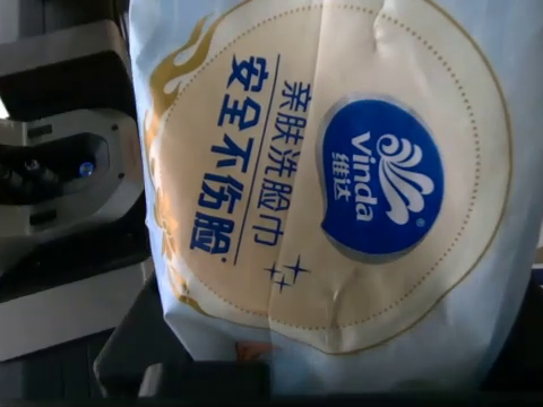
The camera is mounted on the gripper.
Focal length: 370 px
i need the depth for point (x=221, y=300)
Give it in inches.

2.6 in

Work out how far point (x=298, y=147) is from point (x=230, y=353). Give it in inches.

1.5 in

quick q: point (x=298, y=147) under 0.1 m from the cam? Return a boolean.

true

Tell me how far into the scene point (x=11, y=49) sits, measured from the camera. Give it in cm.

39.6 cm

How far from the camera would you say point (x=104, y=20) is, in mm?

419 mm

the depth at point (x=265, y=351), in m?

0.066 m

